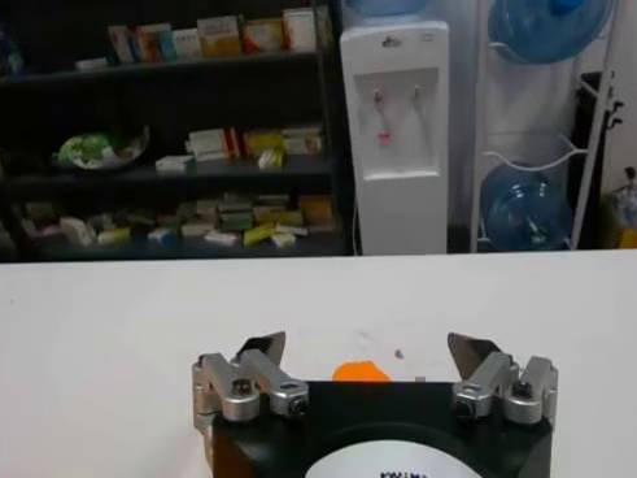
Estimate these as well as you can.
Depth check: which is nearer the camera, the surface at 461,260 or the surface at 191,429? surface at 191,429
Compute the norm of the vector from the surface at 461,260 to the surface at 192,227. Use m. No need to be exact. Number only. 1.6
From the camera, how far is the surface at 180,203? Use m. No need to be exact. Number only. 1.9
